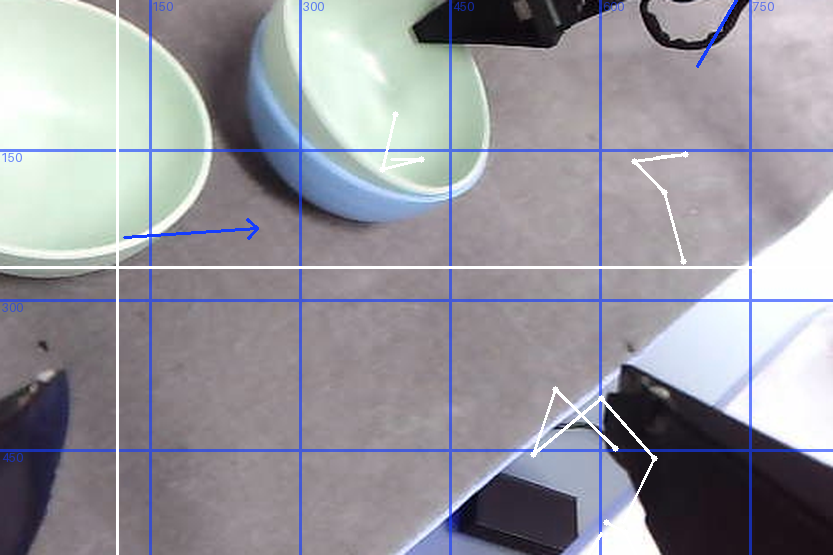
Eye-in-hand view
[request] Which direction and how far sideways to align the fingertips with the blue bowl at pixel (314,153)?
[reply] Left 1.3 centimetres
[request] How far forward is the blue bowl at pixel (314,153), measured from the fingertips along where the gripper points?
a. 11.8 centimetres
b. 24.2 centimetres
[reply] b. 24.2 centimetres
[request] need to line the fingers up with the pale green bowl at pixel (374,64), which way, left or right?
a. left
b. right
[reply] b. right
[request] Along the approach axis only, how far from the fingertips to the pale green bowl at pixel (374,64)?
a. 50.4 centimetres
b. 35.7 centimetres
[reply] b. 35.7 centimetres
